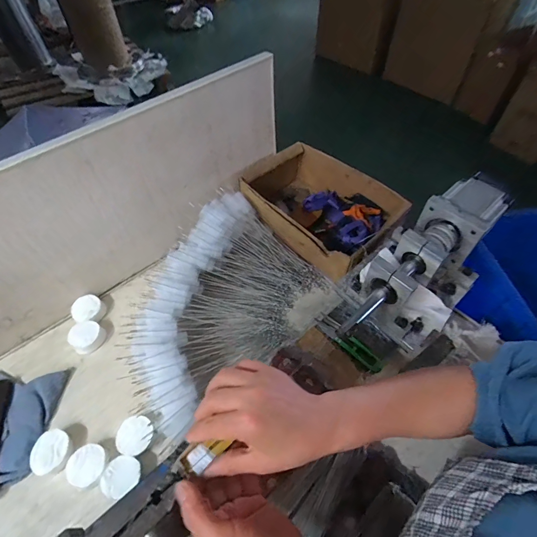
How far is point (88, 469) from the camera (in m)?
0.42
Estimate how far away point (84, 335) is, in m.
0.53
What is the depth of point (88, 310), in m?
0.55
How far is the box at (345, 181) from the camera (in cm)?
66.0
